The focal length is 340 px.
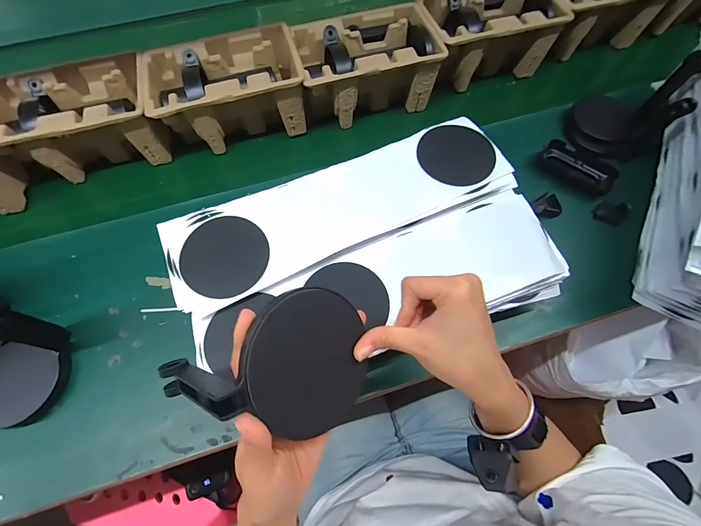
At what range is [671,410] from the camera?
2.904 ft

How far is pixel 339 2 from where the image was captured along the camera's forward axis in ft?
3.13

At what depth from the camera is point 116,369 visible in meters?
0.41

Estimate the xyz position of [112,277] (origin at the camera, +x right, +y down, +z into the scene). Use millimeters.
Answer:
(-332, 20, 466)

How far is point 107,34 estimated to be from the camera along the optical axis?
102.8cm

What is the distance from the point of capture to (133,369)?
1.353 feet

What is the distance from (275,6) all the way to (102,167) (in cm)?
77.5

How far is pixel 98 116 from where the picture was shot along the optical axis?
1.483 ft

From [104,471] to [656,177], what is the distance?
2.738 feet

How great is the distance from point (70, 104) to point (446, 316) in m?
0.63

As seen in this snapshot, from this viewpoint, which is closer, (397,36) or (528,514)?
(528,514)

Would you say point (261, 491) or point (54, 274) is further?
point (54, 274)

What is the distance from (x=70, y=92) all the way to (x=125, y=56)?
9.8cm

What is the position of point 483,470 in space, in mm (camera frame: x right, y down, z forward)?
(111, 173, 280)

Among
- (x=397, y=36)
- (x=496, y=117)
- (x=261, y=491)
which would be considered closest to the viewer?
(x=261, y=491)

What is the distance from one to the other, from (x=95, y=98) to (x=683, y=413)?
1465 millimetres

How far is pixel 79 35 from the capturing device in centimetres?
101.4

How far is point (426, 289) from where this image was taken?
10.19 inches

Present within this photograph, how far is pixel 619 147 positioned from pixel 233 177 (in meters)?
0.64

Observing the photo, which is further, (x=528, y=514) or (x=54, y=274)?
(x=54, y=274)

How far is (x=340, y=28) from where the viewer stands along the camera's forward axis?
21.03 inches

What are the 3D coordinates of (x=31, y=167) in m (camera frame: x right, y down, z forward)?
(-0.514, -0.154, 0.536)

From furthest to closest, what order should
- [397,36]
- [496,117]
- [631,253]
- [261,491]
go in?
1. [496,117]
2. [397,36]
3. [631,253]
4. [261,491]
